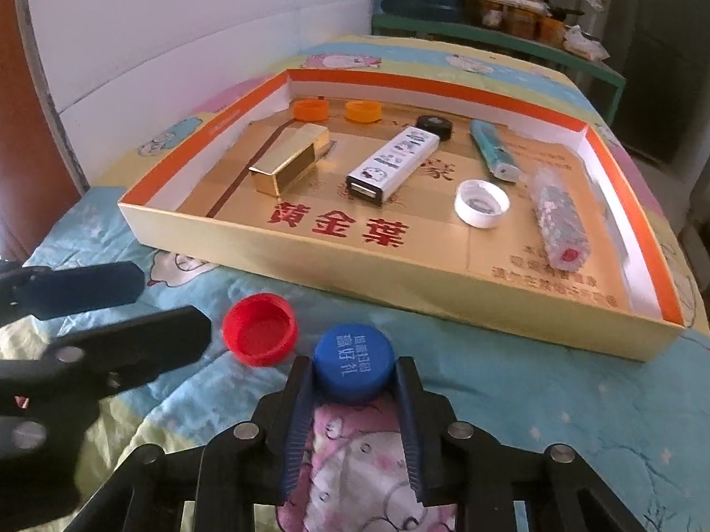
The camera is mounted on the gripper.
Would choosing the gold bar be an error if the request was for whichever of the gold bar and the white cap at pixel <482, 204> is further left in the image?
[A] no [B] yes
Answer:
[A] no
A speaker who always confuses left and right asks for 'the right one' of the white cap at pixel <482, 204> and the blue cap at pixel <355, 359> in this picture. Which do they actually want, the white cap at pixel <482, 204> or the blue cap at pixel <355, 359>?
[A] the blue cap [B] the white cap
Answer:
[A] the blue cap
If the camera may only move in a straight line, which of the blue cap at pixel <355, 359> or the gold bar is the longer trip to bump?
[A] the gold bar [B] the blue cap
Answer:
[A] the gold bar
